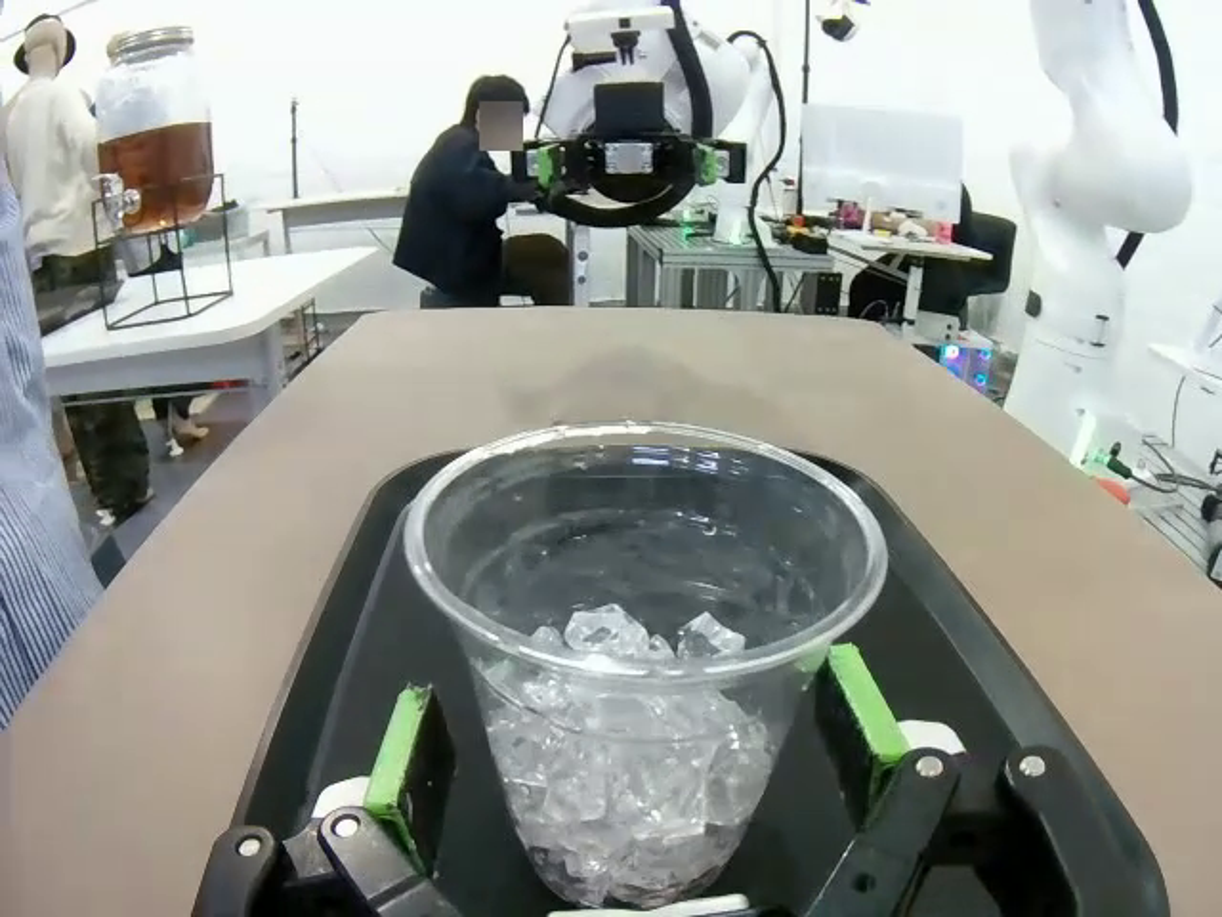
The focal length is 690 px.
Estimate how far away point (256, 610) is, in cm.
26.5
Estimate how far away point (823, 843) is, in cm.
18.4
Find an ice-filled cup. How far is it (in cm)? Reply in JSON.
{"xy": [646, 583], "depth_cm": 17.5}
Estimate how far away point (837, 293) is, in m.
2.40
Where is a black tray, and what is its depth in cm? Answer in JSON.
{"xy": [940, 660], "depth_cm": 25.7}
